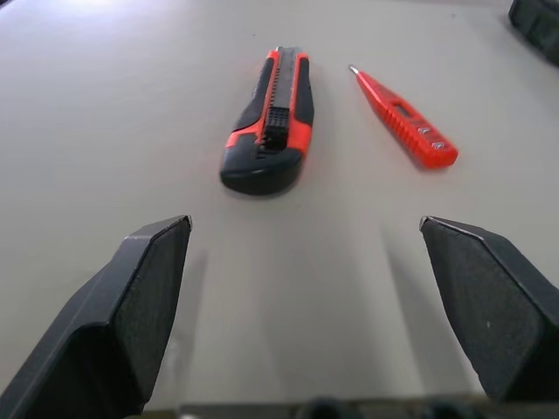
1. Quick check: how far is the knife at (272, 118) from the pen at (403, 122)? A rough figure will do.
7 centimeters
2. Let me check the distance from point (397, 114) to point (341, 93). A rough figure will do.
4 centimeters
3. If you measured straight from point (410, 168) to point (369, 238) with a ruler, what would you get? A rough figure will do.
5 centimeters
4. Depth of the knife at (272, 118) from the viewer? A rough figure will do.
17 centimeters
5. Which is at a greater distance from the camera, point (341, 93) or the pen at (403, 122)?
point (341, 93)
